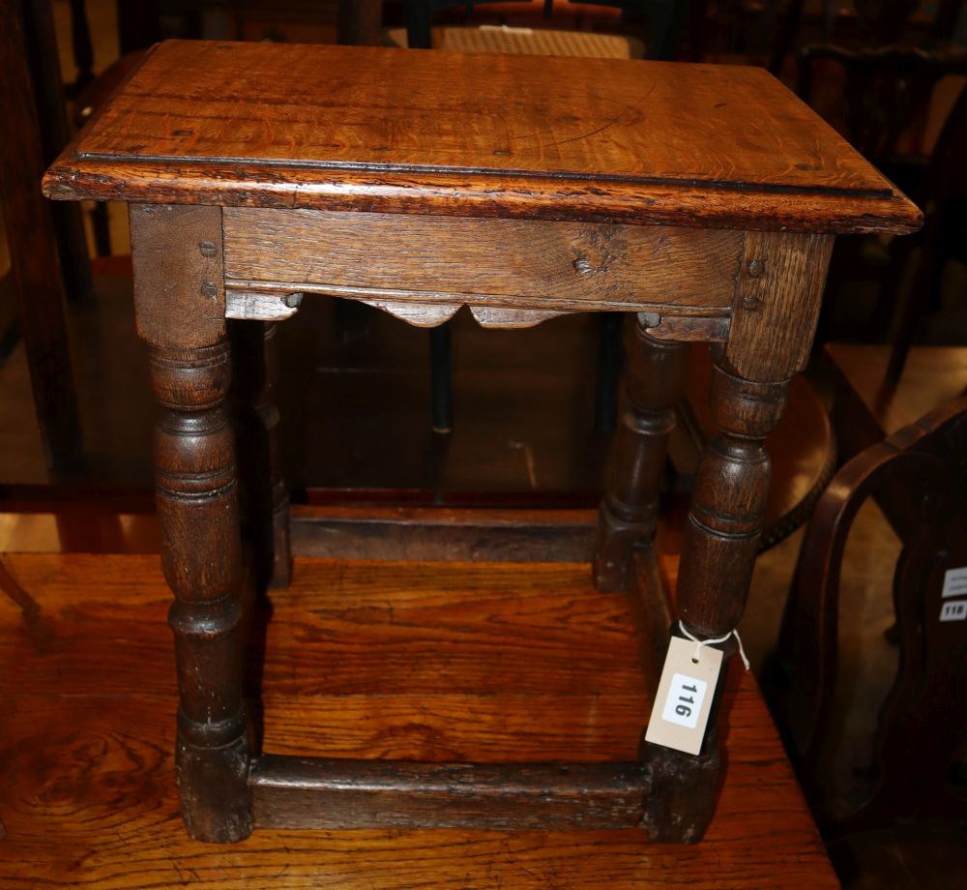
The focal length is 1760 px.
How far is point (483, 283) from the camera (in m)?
1.02
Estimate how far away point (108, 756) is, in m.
1.25
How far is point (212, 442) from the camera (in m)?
1.05
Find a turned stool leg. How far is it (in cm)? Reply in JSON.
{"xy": [198, 505], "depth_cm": 107.3}
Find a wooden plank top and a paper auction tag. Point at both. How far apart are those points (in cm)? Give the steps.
Wooden plank top: pixel (478, 142), depth ≈ 102.5 cm
Paper auction tag: pixel (685, 697), depth ≈ 113.6 cm
Gap in the image plane ≈ 36.3 cm
Depth gap = 113.6 − 102.5 = 11.1 cm
Straight-line distance = √(gap in the image plane² + depth gap²) = √(36.3² + 11.1²) = 38.0 cm
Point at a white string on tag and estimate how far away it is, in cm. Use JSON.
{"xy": [712, 641], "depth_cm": 114.3}
